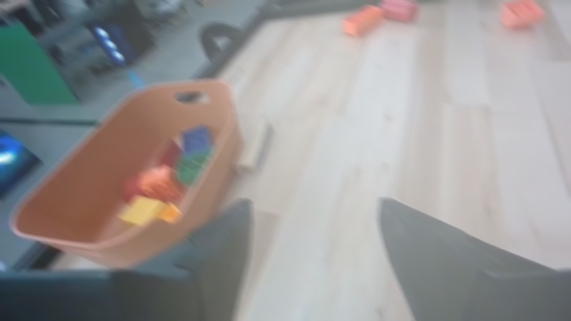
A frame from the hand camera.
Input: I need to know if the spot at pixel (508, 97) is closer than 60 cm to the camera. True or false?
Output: True
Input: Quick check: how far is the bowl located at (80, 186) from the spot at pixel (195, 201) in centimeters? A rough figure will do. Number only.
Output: 13
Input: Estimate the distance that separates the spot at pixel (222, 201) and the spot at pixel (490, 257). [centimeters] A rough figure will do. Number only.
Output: 26
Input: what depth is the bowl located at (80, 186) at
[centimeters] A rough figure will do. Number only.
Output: 29
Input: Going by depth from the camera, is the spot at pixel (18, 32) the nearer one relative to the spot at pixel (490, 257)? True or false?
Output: False
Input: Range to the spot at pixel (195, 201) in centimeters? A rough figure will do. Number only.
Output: 25
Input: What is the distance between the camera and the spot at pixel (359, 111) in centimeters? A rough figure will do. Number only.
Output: 35
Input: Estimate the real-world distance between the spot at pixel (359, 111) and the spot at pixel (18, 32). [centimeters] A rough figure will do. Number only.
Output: 335
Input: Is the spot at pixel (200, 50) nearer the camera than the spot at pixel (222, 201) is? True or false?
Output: False
